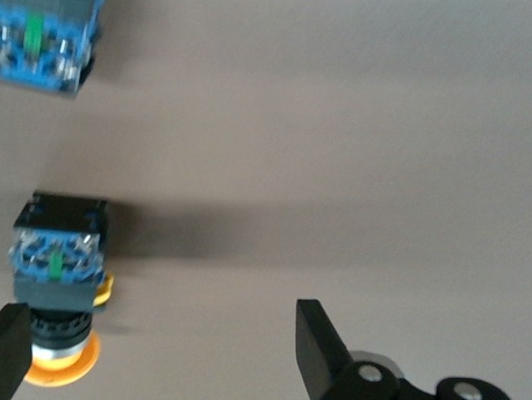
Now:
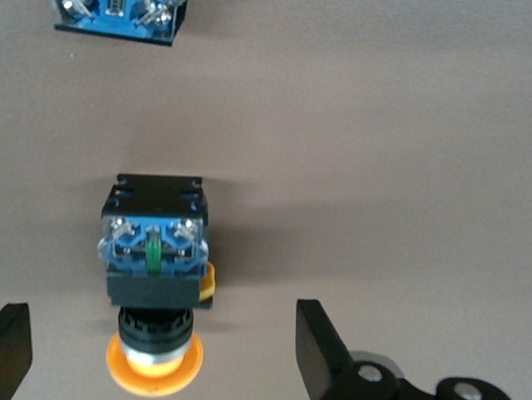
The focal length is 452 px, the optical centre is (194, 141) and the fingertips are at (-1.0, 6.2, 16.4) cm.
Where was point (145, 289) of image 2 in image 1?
[47, 293]
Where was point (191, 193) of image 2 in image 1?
[93, 212]
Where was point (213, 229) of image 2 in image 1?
[115, 243]
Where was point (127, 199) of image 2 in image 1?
[37, 215]
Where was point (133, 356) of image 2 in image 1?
[34, 350]
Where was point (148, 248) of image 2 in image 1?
[51, 258]
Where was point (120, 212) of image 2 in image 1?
[29, 225]
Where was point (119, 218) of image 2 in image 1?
[27, 230]
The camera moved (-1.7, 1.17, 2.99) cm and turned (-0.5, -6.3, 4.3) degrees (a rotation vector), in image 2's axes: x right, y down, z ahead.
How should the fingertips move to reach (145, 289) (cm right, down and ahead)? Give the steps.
In image 1: (47, 293)
Lens distortion: small
Without the rotation = (47, 293) rotated by (0.5, 6.3, -4.3) degrees = (112, 293)
Parallax in x = 112 − 145 = -33 px
Pixels from centre = 112 − 194 = -82 px
Depth = (focal length × move right − pixels from centre × move ahead) ÷ parallax = (452 × (-1.7) − (-82) × 2.99) ÷ (-33) = (-768.4 − (-245.18)) ÷ (-33) = -523.22 ÷ (-33) = 15.9 cm
Right of the camera = (x − centre x) × depth ÷ focal length = (145 − 194) × 15.9 ÷ 452 = -1.7 cm
Down from the camera = (y − centre y) × depth ÷ focal length = (289 − 141) × 15.9 ÷ 452 = 5.2 cm
Offset = (right, down, depth) − fingertips = (-1.7, 5.2, 15.9) − (-1.0, 6.2, 16.4) = (-0.7, -1.0, -0.5) cm
Would closing now pinch that exact spot? maybe
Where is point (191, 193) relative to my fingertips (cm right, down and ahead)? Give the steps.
In image 1: (93, 212)
Lens distortion: small
Without the rotation = (93, 212) rotated by (0.5, 6.3, -4.3) degrees = (150, 212)
Parallax in x = 150 − 191 = -41 px
Pixels from centre = 150 − 194 = -44 px
Depth = (focal length × move right − pixels from centre × move ahead) ÷ parallax = (452 × (-1.7) − (-44) × 2.99) ÷ (-41) = (-768.4 − (-131.56)) ÷ (-41) = -636.84 ÷ (-41) = 15.5 cm
Right of the camera = (x − centre x) × depth ÷ focal length = (191 − 194) × 15.5 ÷ 452 = -0.1 cm
Down from the camera = (y − centre y) × depth ÷ focal length = (193 − 141) × 15.5 ÷ 452 = 1.8 cm
Offset = (right, down, depth) − fingertips = (-0.1, 1.8, 15.5) − (-1.0, 6.2, 16.4) = (0.9, -4.4, -0.9) cm
Would closing now pinch that exact spot? no
